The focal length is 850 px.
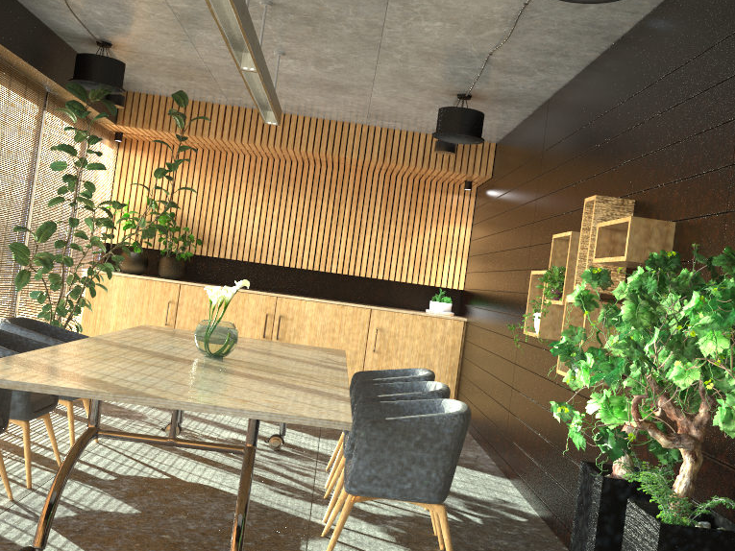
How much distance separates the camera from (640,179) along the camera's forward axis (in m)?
5.09

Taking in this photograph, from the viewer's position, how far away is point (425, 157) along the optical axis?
10.5 m

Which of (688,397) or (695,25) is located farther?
(695,25)

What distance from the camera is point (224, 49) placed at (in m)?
7.74

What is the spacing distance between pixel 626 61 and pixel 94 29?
15.4ft

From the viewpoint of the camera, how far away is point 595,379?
9.80 feet

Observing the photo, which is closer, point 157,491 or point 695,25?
point 695,25

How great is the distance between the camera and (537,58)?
6.66 meters

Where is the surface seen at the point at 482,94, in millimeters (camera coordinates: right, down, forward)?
(1103, -1732, 8103)

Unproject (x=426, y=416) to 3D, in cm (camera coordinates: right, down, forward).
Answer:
(32, 76, 462)

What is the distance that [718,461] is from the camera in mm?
3653

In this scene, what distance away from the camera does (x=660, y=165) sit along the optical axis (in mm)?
4784

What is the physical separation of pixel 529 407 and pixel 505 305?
174 centimetres

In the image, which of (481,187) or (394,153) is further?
(481,187)

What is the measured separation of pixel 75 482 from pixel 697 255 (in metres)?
4.32

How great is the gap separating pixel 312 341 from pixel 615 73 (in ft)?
19.9

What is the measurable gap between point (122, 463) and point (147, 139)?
19.7ft

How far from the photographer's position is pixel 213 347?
222 inches

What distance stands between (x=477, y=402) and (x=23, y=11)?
5951 mm

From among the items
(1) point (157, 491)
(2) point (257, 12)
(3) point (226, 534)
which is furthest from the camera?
(2) point (257, 12)

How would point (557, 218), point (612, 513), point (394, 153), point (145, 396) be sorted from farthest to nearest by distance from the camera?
point (394, 153) > point (557, 218) > point (145, 396) > point (612, 513)

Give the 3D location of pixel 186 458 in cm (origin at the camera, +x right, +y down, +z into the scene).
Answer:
(-142, 144, 678)

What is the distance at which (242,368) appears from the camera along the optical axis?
5.37 metres
